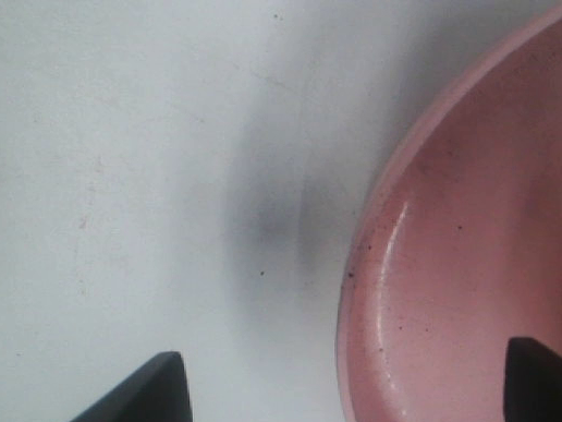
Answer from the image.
fingers-to-pink plate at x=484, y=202 vertical offset, tool frame (centimetres) = up 2.6
the pink plate left-right relation to gripper = right
the pink plate ahead of fingertips along the approach axis (centimetres) = 5.0
